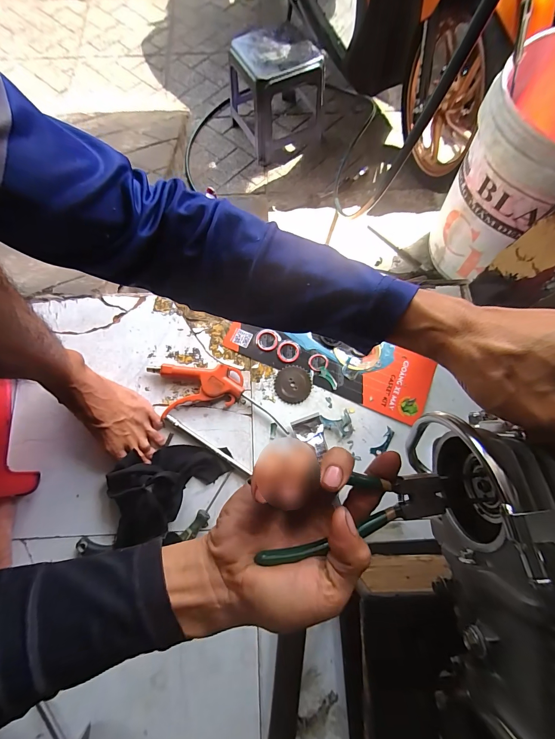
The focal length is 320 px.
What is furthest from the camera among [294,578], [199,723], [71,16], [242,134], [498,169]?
[71,16]

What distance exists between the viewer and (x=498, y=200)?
0.530 m

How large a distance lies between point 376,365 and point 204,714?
556 millimetres

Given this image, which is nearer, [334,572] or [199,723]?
[334,572]

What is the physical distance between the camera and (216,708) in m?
0.425

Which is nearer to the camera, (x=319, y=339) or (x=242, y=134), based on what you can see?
(x=319, y=339)

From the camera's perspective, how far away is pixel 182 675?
0.437 m

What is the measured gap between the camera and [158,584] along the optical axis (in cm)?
21.2

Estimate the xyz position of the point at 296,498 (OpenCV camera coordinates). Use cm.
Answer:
(1.2, 7.9, 19.3)

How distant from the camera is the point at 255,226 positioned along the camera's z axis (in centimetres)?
22.8

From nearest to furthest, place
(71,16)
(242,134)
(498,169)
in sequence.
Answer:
(498,169)
(242,134)
(71,16)

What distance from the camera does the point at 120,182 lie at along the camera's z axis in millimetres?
199

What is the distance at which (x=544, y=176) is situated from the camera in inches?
17.62

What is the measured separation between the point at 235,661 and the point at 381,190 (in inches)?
27.95

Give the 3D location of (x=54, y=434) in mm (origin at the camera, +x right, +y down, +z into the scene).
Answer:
(-372, 109, 526)

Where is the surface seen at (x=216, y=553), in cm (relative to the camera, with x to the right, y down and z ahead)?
(-4.1, 12.2, 20.9)

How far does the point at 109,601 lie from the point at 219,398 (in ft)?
1.114

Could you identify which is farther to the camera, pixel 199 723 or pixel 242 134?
pixel 242 134

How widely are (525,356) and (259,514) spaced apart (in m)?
0.185

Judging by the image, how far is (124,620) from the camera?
7.99 inches

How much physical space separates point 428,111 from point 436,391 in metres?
0.380

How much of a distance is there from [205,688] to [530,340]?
57.4 centimetres

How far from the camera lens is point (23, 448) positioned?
51.4 cm
